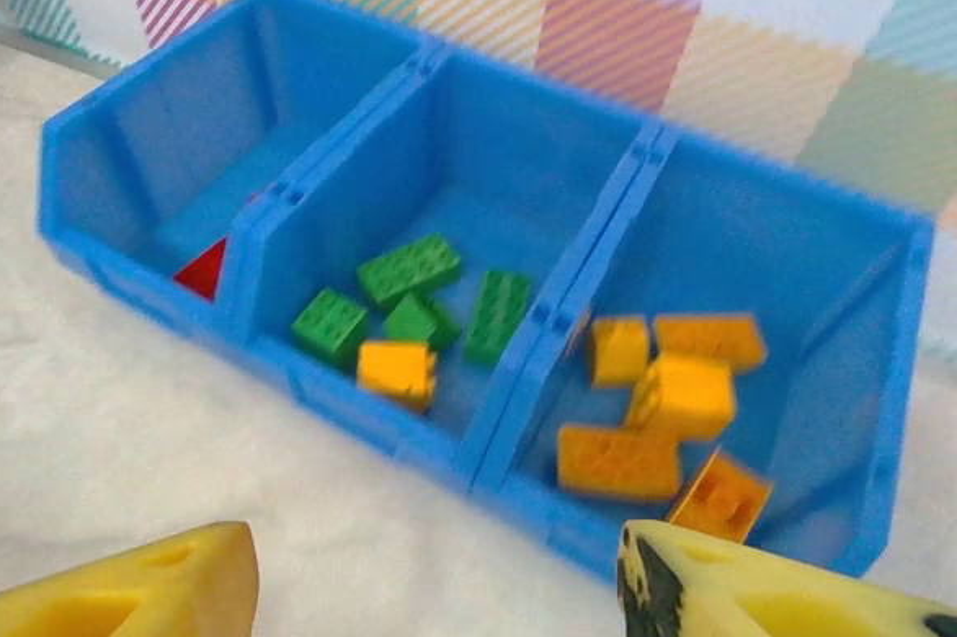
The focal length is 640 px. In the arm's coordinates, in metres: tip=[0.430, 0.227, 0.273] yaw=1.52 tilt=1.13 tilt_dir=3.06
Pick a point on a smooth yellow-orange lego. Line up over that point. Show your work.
Smooth yellow-orange lego: at (603, 461)
Going straight down, the gripper lands: below the image
Offset right in the image ≈ 0.107 m
Offset up in the image ≈ 0.122 m
Image right, in the arm's axes = (cos(yaw), sin(yaw)) = (cos(1.52), sin(1.52)) = (0.051, 0.999)
Image up, in the arm's axes = (-sin(yaw), cos(yaw)) = (-0.999, 0.051)
Move = offset right × image right + offset up × image up = 0.107 × (0.051, 0.999) + 0.122 × (-0.999, 0.051) = (-0.116, 0.113) m
Goal = tip + move = (0.430, 0.227) + (-0.116, 0.113) = (0.314, 0.340) m
Distance to move = √((-0.116)² + 0.113²) = 0.162 m
Lined up already (within 0.02 m)? 0.162 ≥ 0.02, so no
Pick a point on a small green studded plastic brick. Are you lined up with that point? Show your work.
Small green studded plastic brick: at (330, 325)
Going straight down, the gripper lands: below the image
Offset right in the image ≈ -0.045 m
Offset up in the image ≈ 0.194 m
Image right, in the arm's axes = (cos(yaw), sin(yaw)) = (cos(1.52), sin(1.52)) = (0.051, 0.999)
Image up, in the arm's axes = (-sin(yaw), cos(yaw)) = (-0.999, 0.051)
Move = offset right × image right + offset up × image up = -0.045 × (0.051, 0.999) + 0.194 × (-0.999, 0.051) = (-0.196, -0.035) m
Goal = tip + move = (0.430, 0.227) + (-0.196, -0.035) = (0.234, 0.192) m
Distance to move = √((-0.196)² + (-0.035)²) = 0.199 m
Lined up (within 0.02 m)? 0.199 ≥ 0.02, so no
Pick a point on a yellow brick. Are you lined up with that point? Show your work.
Yellow brick: at (618, 350)
Going straight down, the gripper lands: below the image
Offset right in the image ≈ 0.126 m
Offset up in the image ≈ 0.191 m
Image right, in the arm's axes = (cos(yaw), sin(yaw)) = (cos(1.52), sin(1.52)) = (0.051, 0.999)
Image up, in the arm's axes = (-sin(yaw), cos(yaw)) = (-0.999, 0.051)
Move = offset right × image right + offset up × image up = 0.126 × (0.051, 0.999) + 0.191 × (-0.999, 0.051) = (-0.184, 0.136) m
Goal = tip + move = (0.430, 0.227) + (-0.184, 0.136) = (0.246, 0.363) m
Distance to move = √((-0.184)² + 0.136²) = 0.229 m
Lined up (within 0.02 m)? 0.229 ≥ 0.02, so no
